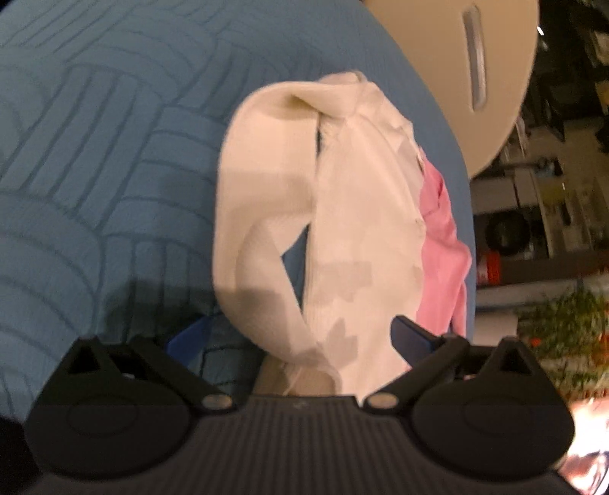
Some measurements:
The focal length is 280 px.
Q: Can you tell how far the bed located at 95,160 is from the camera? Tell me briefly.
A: Roughly 10.2 centimeters.
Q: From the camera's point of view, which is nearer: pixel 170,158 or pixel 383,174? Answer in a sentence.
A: That would be pixel 170,158.
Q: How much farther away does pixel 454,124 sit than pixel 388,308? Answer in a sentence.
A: That's about 54.0 centimeters.
